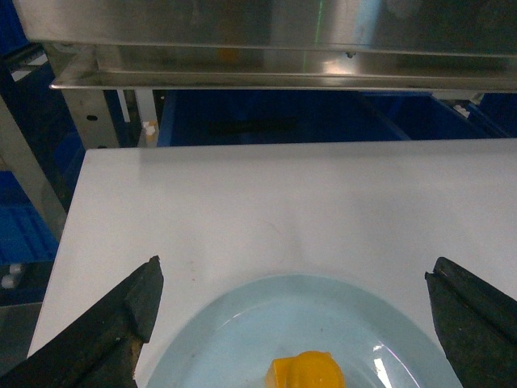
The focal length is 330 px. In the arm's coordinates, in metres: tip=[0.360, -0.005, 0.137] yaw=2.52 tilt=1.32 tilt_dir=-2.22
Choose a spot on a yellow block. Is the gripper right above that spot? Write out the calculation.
Yellow block: at (307, 371)
Spot straight below the gripper: (268, 364)
Error right in the picture ≈ 0.015 m
Error up in the picture ≈ -0.008 m
Picture right, in the arm's axes = (cos(yaw), sin(yaw)) = (cos(2.52), sin(2.52)) = (-0.813, 0.582)
Picture up, in the arm's axes = (-sin(yaw), cos(yaw)) = (-0.582, -0.813)
Move = error right * picture right + error up * picture up = 0.015 * (-0.813, 0.582) + (-0.008) * (-0.582, -0.813) = (-0.008, 0.015) m
New position = tip + move = (0.360, -0.005) + (-0.008, 0.015) = (0.352, 0.010) m
Distance to move = sqrt((-0.008)^2 + 0.015^2) = 0.017 m
Lined up (within 0.02 m)? 0.017 < 0.02, so yes
